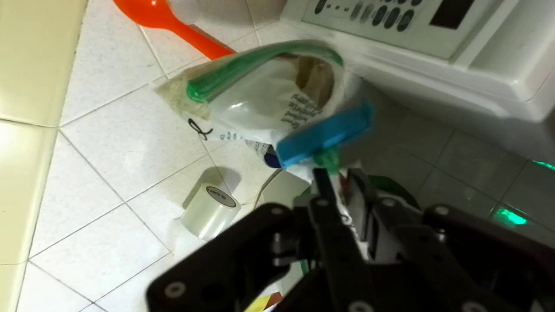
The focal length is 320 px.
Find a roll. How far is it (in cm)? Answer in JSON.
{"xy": [213, 208], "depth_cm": 37.3}
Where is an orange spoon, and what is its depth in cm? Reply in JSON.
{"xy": [151, 14], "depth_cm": 27.9}
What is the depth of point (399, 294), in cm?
8.4
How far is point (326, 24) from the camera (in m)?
0.28
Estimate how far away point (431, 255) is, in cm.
9.0
